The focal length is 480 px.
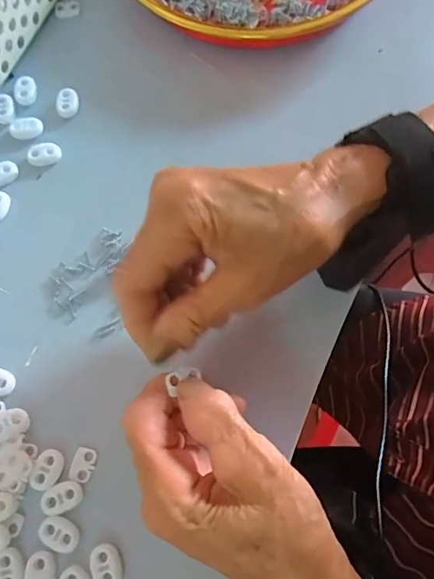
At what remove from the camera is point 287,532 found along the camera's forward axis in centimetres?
18.6

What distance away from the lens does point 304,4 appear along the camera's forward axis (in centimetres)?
35.9

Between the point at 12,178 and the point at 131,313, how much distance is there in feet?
0.563

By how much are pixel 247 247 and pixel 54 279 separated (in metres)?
0.152

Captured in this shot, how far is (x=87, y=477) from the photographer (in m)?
0.256

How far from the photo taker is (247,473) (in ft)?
0.618

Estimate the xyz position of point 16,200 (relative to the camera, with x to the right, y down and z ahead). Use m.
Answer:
(-0.132, -0.058, 0.325)

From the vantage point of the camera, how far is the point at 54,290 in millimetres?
299

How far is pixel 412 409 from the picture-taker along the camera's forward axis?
15.59 inches

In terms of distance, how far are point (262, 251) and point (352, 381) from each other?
0.334m

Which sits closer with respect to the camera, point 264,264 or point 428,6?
point 264,264

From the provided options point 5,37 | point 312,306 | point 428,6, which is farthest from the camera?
point 428,6

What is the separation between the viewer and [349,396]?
0.488 metres

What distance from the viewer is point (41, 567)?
23.4cm

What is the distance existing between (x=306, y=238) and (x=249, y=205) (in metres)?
0.027

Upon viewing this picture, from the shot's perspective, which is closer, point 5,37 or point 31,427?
point 31,427

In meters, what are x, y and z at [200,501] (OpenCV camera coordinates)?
(-0.007, 0.087, 0.191)

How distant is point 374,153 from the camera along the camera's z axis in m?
0.213

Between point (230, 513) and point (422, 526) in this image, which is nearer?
point (230, 513)

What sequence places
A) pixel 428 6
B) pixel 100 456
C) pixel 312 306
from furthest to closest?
pixel 428 6 → pixel 312 306 → pixel 100 456

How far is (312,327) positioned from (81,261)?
150mm

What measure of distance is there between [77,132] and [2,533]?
0.837 feet

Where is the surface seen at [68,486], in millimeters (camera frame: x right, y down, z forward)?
(-79, 105, 250)
